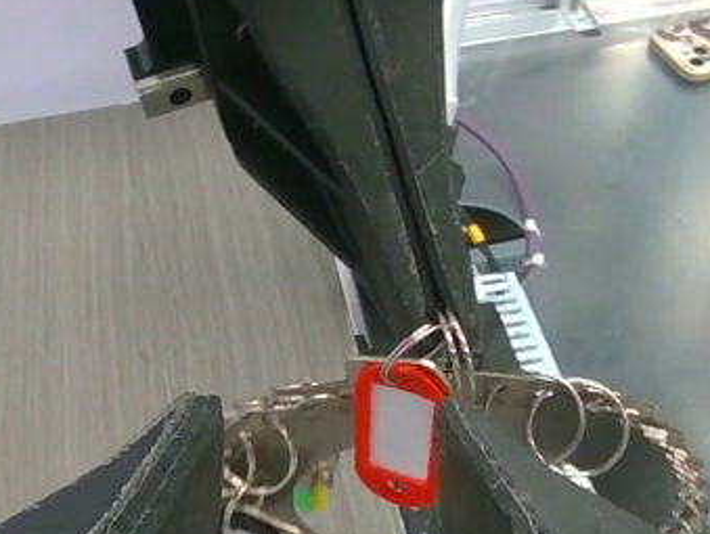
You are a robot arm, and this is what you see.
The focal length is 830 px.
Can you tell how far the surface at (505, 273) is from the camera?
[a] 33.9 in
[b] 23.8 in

[b]

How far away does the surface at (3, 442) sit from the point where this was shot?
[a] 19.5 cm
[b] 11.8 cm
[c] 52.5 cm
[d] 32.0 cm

[c]

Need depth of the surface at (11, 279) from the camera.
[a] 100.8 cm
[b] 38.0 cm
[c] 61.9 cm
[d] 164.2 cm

[c]

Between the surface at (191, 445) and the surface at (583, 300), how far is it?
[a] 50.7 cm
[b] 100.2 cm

[a]

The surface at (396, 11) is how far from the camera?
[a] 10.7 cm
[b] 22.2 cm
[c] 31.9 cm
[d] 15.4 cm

[d]

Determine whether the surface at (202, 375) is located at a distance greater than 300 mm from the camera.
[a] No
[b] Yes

[b]

